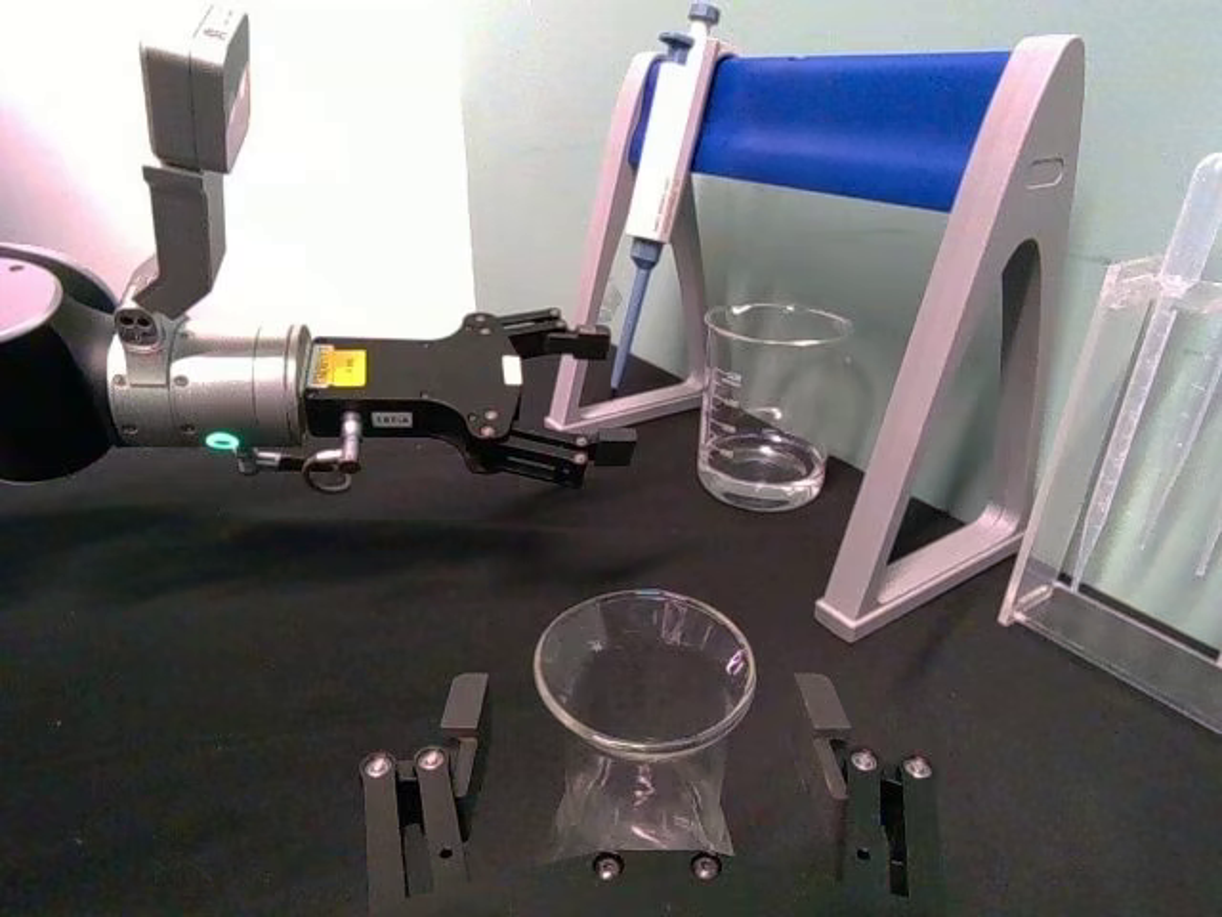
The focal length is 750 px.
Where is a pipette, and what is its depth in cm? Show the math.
Pixel: (680, 90)
Edges: (634, 192), (680, 201)
Span in pixels = √((680 - 634)² + (201 - 192)²) = 47 px
Physical span ≈ 3.0 cm
Depth = focal length × physical span / span in pixels = 750 × 3.0 / 47 = 47.9 cm
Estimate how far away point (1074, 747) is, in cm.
31.6
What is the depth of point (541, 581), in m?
0.42
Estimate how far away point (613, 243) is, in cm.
53.5
